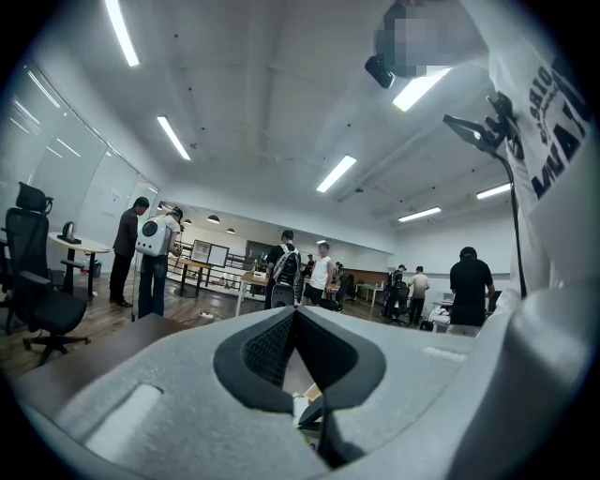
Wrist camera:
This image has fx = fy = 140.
Distance of point (180, 191) from the lens? No need to be exact.
Answer: 3.3 metres
Distance of point (275, 122) from the lens? No need to be exact.
Answer: 2.4 metres
Distance of point (238, 240) from the lens? No need to be exact.
Answer: 5.7 metres
Distance of point (401, 210) from the lens? No need to be exact.
Answer: 4.1 metres
Distance of point (367, 129) from the lens? No need to be exact.
Answer: 2.1 metres
